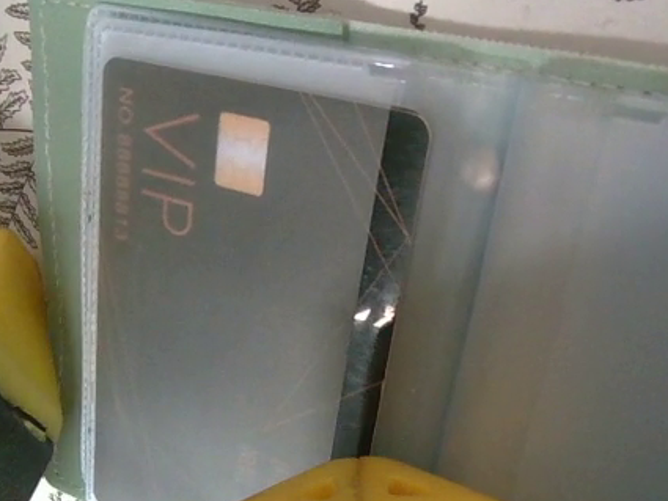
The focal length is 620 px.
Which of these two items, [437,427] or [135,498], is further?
[135,498]

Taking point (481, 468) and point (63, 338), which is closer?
point (481, 468)

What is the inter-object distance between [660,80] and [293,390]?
64 mm

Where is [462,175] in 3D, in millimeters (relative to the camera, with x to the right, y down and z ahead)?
(16, -9, 76)

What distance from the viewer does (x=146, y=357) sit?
0.11 m

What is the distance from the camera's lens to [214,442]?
0.339ft

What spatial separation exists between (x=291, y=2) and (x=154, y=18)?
2.1 centimetres

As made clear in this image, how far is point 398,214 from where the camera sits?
80 mm

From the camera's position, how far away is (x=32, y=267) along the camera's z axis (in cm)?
12.4

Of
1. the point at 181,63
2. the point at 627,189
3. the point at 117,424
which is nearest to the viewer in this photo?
the point at 627,189

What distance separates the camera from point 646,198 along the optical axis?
6.8 cm

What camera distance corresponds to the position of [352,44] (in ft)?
0.27

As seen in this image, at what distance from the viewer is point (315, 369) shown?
0.09m

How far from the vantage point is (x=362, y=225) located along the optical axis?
0.272ft

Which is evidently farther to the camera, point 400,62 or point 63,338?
point 63,338

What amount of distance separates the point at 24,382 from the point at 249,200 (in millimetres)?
55

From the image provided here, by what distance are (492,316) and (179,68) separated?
0.06 meters

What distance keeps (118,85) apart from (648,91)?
2.98 inches

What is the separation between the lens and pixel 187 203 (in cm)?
9.5

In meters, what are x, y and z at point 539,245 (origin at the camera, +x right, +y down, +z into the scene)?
(0.025, -0.001, 0.074)

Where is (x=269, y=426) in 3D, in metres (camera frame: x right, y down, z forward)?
(-0.010, 0.028, 0.097)

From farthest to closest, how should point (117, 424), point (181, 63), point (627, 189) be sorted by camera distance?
1. point (117, 424)
2. point (181, 63)
3. point (627, 189)

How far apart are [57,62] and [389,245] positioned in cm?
6.5
